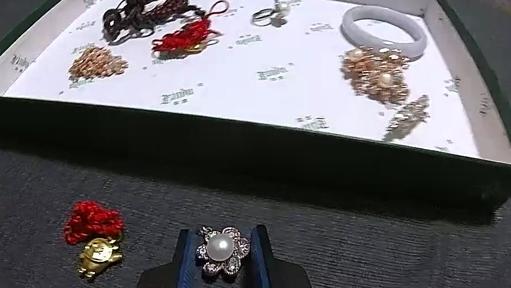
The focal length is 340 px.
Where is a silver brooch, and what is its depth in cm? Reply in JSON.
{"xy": [223, 250], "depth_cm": 12.3}
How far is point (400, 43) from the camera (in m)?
0.204
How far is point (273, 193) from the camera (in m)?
0.146
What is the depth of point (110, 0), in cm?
29.6
